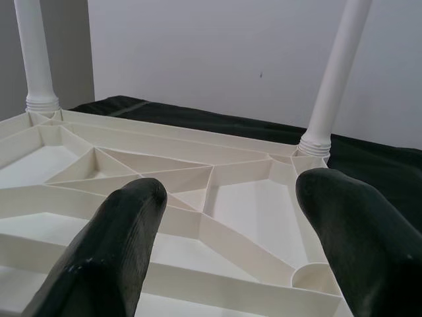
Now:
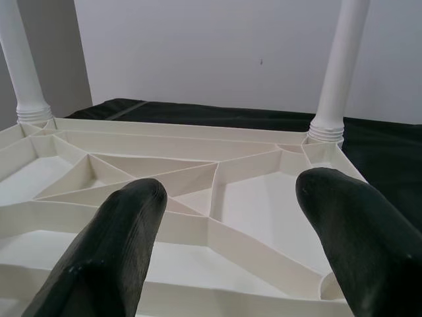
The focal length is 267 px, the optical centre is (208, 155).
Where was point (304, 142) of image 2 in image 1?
[294, 155]
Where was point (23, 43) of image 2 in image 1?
[40, 38]
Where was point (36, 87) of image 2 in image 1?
[48, 79]
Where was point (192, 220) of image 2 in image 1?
[187, 215]
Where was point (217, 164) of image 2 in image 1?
[212, 167]
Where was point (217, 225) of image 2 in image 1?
[209, 220]
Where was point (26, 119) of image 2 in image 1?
[35, 109]
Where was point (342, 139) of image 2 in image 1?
[328, 155]
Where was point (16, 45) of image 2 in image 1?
[34, 39]
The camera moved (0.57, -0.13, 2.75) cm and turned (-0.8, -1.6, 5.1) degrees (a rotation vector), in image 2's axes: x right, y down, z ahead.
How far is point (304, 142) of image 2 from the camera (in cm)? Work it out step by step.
In image 1: (294, 155)
Lens distortion: small
Corrected for the turn = (294, 155) rotated by (0.8, 1.6, -5.1) degrees = (302, 143)
Parallax in x = 302 - 304 = -2 px, too small to triangulate
Depth ≈ 35.0 cm
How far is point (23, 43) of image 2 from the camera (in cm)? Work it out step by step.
In image 1: (40, 38)
Lens distortion: small
Corrected for the turn = (40, 38) rotated by (0.8, 1.6, -5.1) degrees = (40, 51)
Parallax in x = 40 - 23 = 17 px
Pixels from centre = 40 - 208 = -168 px
Depth = (focal length × move right - pixels from centre × move ahead) / parallax = (267 × 0.57 - (-168) × 2.75) / 17 = (152.19 - (-462)) / 17 = 614.19 / 17 = 36.1 cm
